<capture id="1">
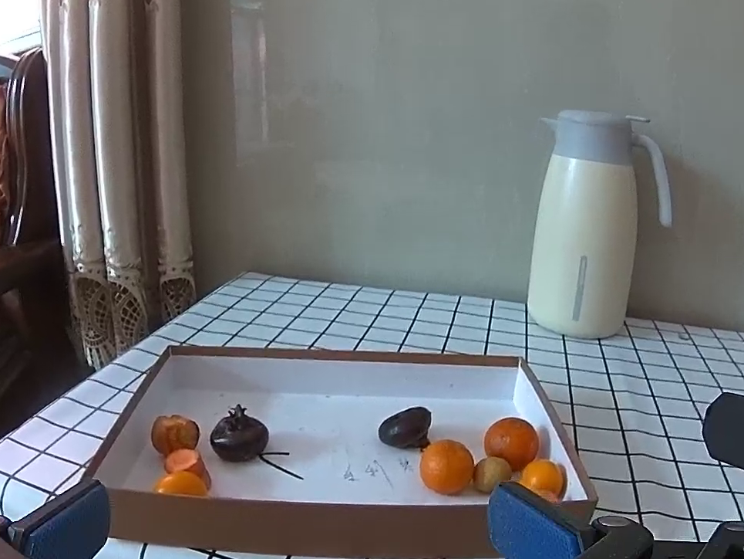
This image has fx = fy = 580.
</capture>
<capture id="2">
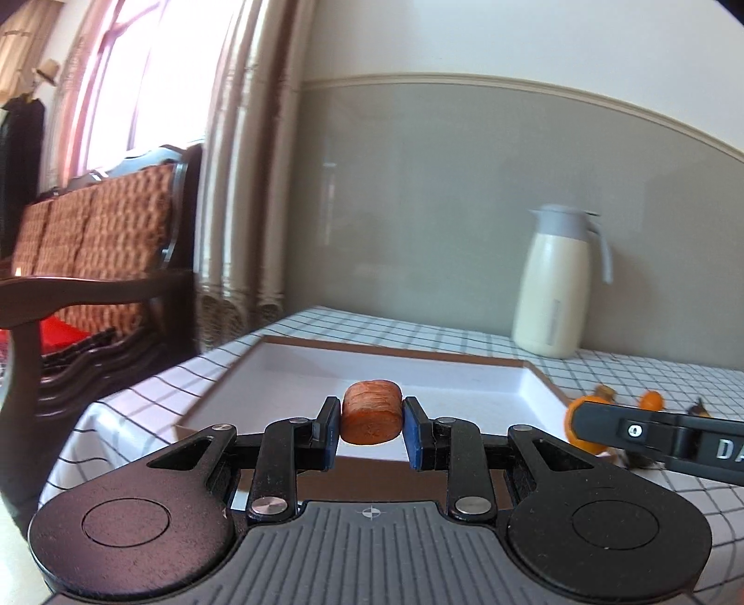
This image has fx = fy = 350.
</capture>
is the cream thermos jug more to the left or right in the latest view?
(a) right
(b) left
(a) right
